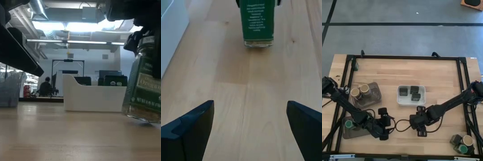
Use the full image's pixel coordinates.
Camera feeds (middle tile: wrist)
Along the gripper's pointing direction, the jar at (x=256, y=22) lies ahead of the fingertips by 10.0 centimeters.
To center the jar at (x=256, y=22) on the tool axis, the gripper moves 1.9 centimeters right and 6.4 centimeters up.
